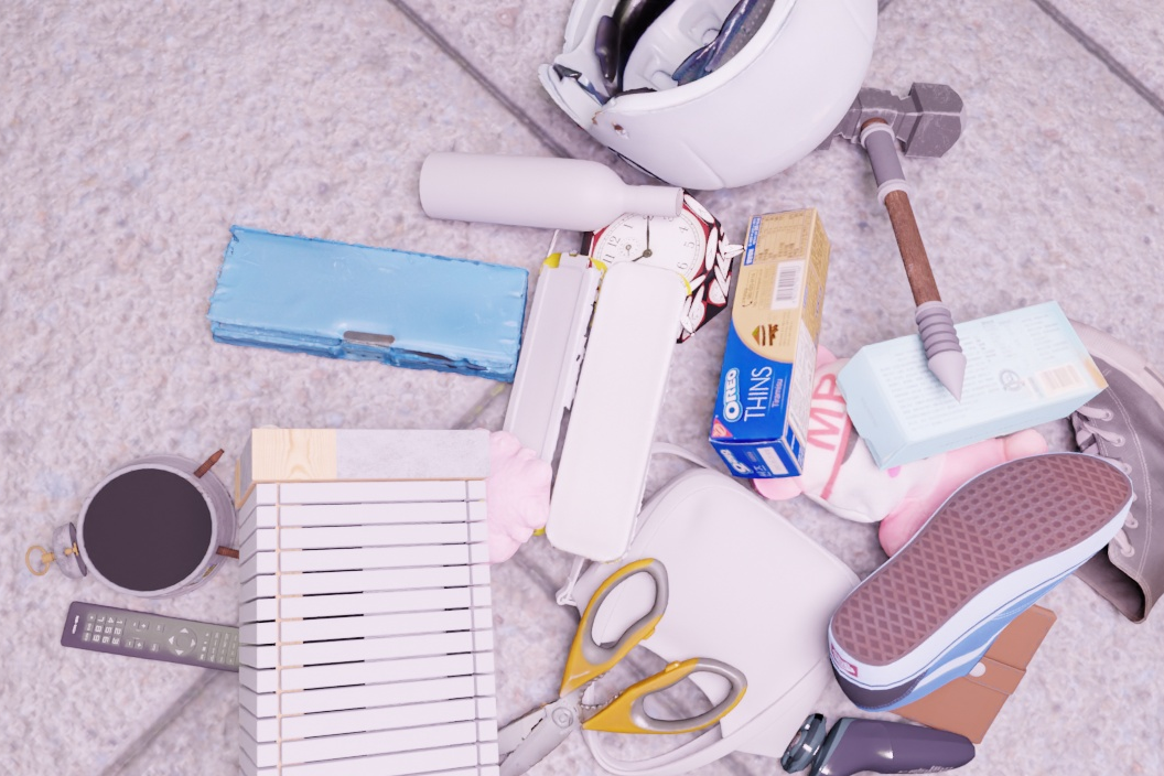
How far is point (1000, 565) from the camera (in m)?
0.645
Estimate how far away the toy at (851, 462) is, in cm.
75.5
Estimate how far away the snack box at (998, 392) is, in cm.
71.1
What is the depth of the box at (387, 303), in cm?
76.3
